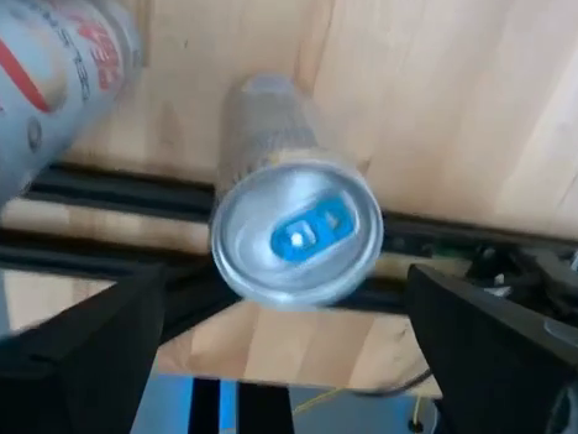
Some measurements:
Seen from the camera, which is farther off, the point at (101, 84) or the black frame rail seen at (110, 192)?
black frame rail seen at (110, 192)

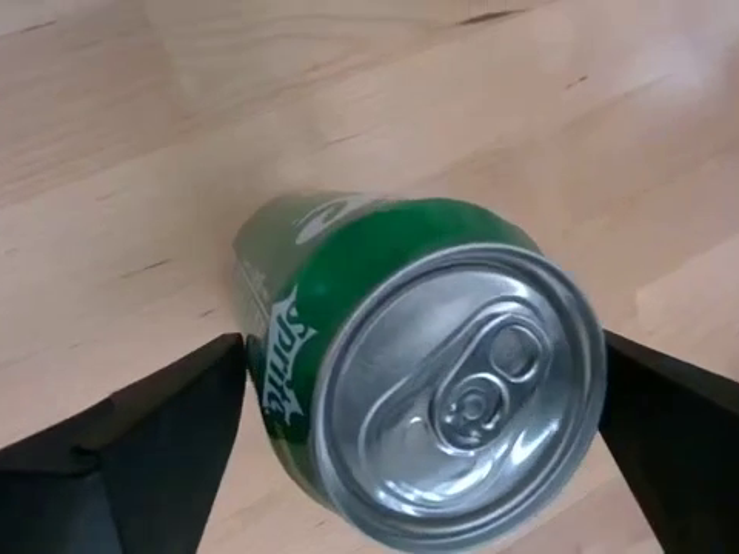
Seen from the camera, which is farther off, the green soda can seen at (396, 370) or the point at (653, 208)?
point at (653, 208)

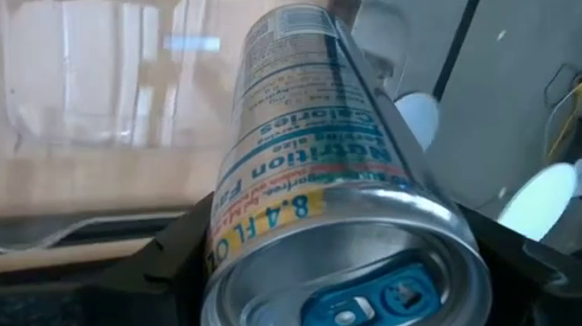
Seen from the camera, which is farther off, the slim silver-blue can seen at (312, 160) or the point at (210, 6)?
point at (210, 6)

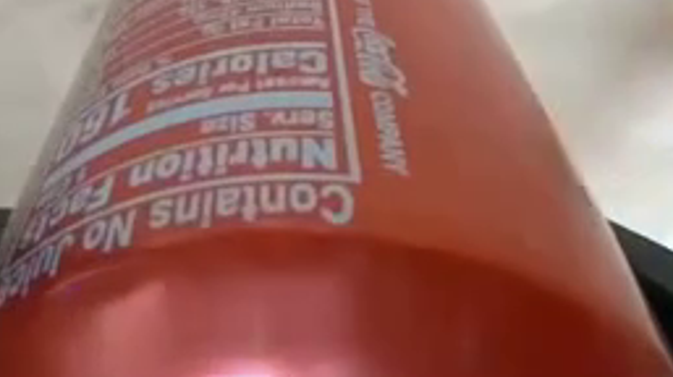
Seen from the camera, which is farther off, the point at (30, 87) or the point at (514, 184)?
point at (30, 87)

